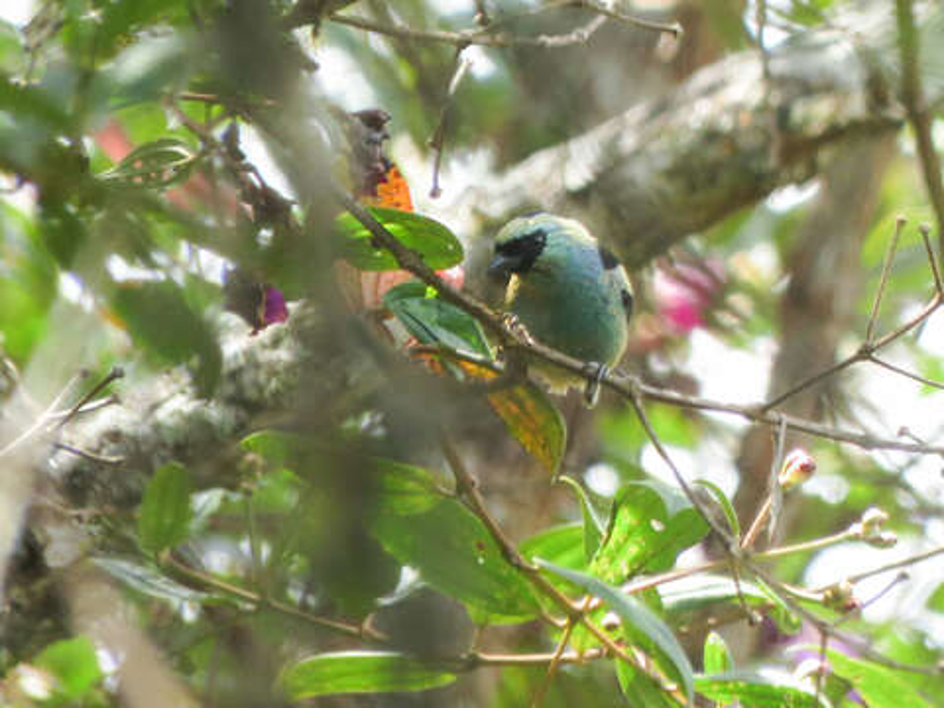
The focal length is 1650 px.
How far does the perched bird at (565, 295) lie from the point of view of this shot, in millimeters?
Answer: It's 728 mm away.
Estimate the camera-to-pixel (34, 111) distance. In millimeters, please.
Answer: Close to 398 mm.
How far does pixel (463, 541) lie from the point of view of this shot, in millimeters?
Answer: About 533 mm from the camera.
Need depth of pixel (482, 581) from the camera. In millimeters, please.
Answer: Roughly 533 mm from the viewpoint.
